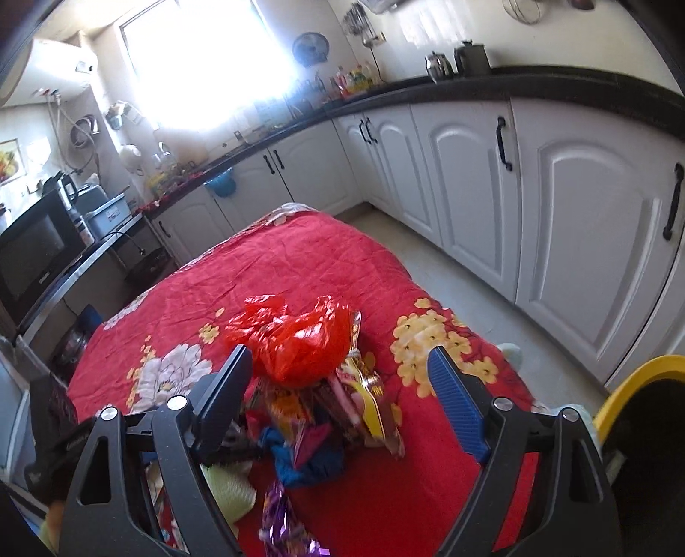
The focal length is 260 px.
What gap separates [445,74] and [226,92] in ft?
5.259

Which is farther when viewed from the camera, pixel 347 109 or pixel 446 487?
pixel 347 109

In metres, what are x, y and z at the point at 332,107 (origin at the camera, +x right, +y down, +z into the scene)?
(-0.055, -1.145, 1.467)

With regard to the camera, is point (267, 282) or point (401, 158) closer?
point (267, 282)

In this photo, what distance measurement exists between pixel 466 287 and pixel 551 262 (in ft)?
1.521

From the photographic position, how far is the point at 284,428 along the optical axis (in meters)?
0.147

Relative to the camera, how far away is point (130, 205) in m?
1.192

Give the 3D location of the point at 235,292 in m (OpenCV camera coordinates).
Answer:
(-0.160, 0.017, 0.377)

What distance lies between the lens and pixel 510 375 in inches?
5.90

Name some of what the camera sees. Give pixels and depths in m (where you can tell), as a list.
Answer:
- red bag (299, 338): 0.127 m
- purple wrapper (282, 522)
- yellow-rimmed bin (633, 385)

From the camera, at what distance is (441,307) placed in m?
0.223

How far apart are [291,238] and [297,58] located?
76.74 inches

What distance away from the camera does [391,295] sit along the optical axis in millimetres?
243

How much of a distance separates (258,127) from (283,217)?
160.9cm

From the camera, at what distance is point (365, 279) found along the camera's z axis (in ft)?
0.905

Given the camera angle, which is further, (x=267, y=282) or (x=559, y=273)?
(x=559, y=273)

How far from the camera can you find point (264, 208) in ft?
4.895

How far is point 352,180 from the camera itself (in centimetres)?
157.5
